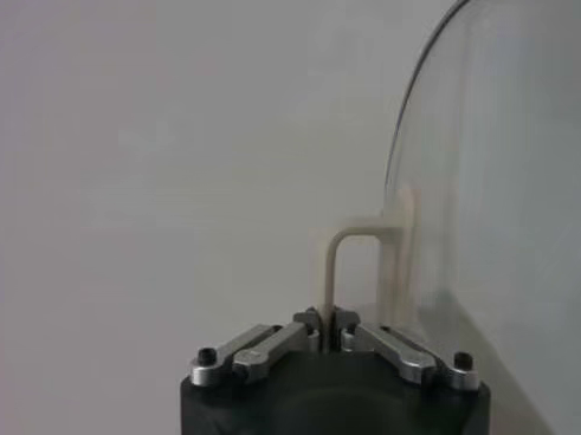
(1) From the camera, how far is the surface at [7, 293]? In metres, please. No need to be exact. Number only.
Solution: 0.52
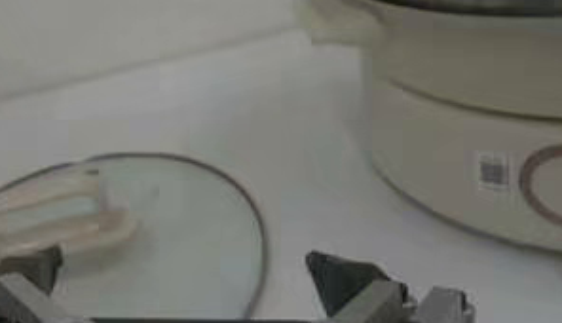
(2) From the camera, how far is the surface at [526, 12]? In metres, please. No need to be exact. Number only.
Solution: 0.30
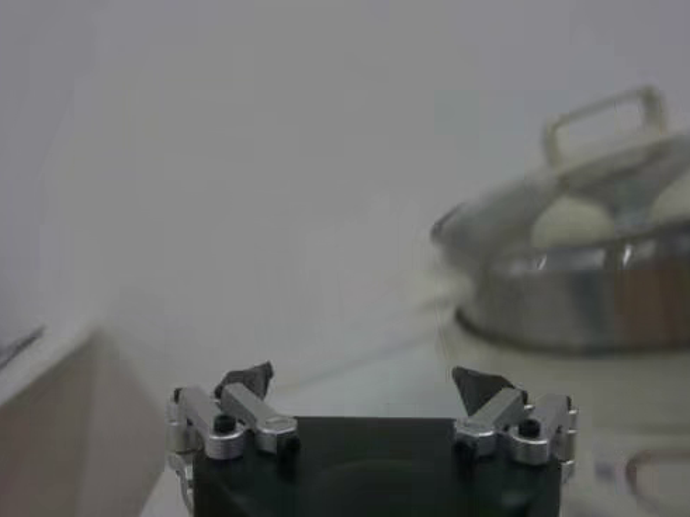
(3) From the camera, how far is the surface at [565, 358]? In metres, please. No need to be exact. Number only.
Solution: 0.28
